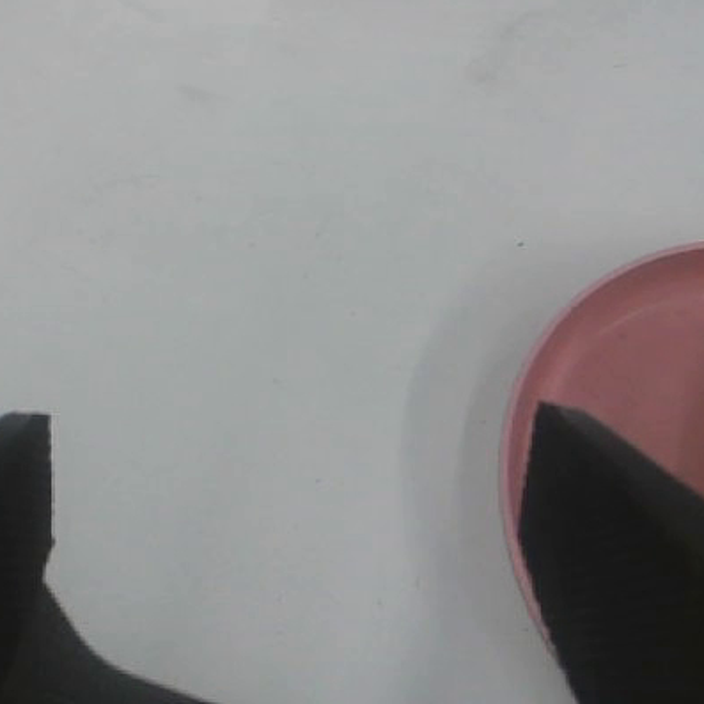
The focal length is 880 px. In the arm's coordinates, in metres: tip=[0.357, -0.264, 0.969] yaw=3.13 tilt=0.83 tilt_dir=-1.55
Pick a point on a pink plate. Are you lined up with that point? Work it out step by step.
Pink plate: at (674, 350)
Where the gripper would land if it went straight down: (294, 611)
Error right in the picture ≈ 0.155 m
Error up in the picture ≈ 0.096 m
Picture right, in the arm's axes = (cos(yaw), sin(yaw)) = (cos(3.13), sin(3.13)) = (-1.000, 0.012)
Picture up, in the arm's axes = (-sin(yaw), cos(yaw)) = (-0.012, -1.000)
Move = error right * picture right + error up * picture up = 0.155 * (-1.000, 0.012) + 0.096 * (-0.012, -1.000) = (-0.156, -0.094) m
Target = tip + move = (0.357, -0.264) + (-0.156, -0.094) = (0.201, -0.358) m
Length of the move = sqrt((-0.156)^2 + (-0.094)^2) = 0.182 m
Lined up (within 0.02 m)? 0.182 >= 0.02, so no
